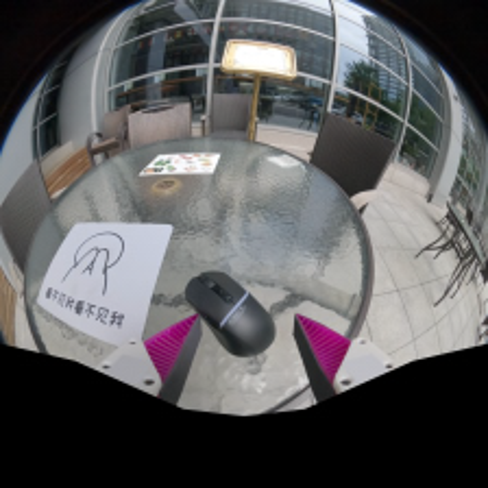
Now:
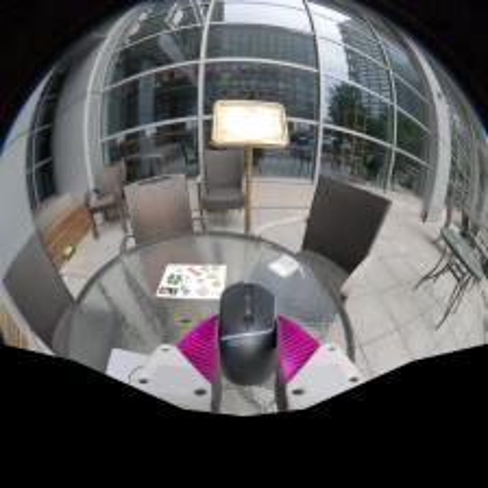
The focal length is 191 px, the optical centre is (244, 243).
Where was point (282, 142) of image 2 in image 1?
[290, 75]
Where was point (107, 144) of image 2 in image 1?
[114, 92]
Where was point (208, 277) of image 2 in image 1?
[198, 160]
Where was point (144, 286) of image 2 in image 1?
[128, 175]
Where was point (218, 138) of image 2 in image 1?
[228, 65]
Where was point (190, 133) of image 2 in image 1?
[199, 82]
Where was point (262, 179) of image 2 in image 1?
[269, 127]
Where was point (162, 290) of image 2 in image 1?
[147, 170]
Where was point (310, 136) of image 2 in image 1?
[321, 93]
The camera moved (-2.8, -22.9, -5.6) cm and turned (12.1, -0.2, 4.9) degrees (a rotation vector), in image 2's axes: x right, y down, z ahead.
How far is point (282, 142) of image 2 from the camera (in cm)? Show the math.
Same point in image 1: (290, 75)
Lens distortion: too large to triangulate
Depth: about 97.1 cm
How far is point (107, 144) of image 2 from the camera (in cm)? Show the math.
Same point in image 1: (114, 92)
Lens distortion: too large to triangulate
Depth: about 230.0 cm
